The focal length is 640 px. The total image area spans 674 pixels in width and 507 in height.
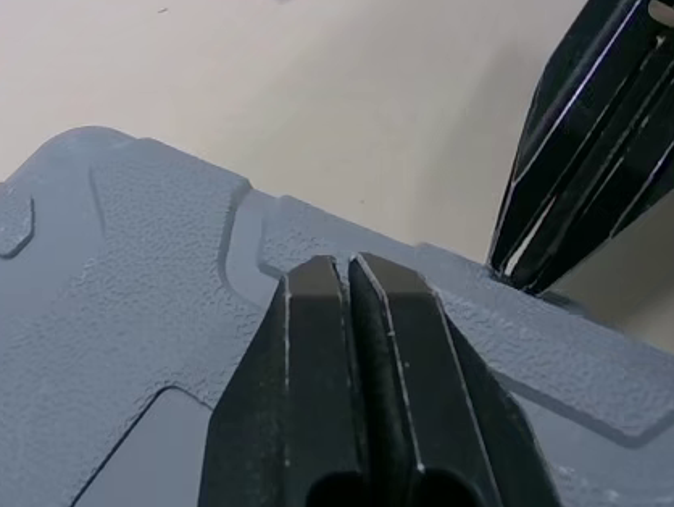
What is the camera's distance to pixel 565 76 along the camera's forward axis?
4.94 inches

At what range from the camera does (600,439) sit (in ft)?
0.283

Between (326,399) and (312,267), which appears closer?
(326,399)

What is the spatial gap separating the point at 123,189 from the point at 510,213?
74 millimetres

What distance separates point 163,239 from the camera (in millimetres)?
110

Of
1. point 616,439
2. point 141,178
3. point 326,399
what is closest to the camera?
point 326,399

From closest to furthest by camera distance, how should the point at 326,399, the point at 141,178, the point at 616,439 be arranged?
the point at 326,399 → the point at 616,439 → the point at 141,178

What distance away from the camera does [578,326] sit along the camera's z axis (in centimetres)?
9.8

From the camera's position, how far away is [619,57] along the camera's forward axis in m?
0.122

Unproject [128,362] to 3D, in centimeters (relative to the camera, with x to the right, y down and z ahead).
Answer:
(-3.3, 1.7, 9.6)

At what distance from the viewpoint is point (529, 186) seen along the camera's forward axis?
0.123 m

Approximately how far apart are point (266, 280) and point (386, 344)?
0.043 meters

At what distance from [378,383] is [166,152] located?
0.076 metres

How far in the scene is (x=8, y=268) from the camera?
110 millimetres

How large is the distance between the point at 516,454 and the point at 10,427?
0.244ft

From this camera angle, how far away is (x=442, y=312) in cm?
7.5

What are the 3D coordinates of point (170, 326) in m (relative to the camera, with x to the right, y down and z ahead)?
(-0.027, 0.012, 0.100)

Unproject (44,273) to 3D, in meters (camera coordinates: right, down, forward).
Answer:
(-0.051, 0.004, 0.108)

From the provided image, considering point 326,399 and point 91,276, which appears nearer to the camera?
point 326,399

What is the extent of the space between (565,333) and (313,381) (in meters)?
0.051

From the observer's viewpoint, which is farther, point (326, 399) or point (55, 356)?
point (55, 356)

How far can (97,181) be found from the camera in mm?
121
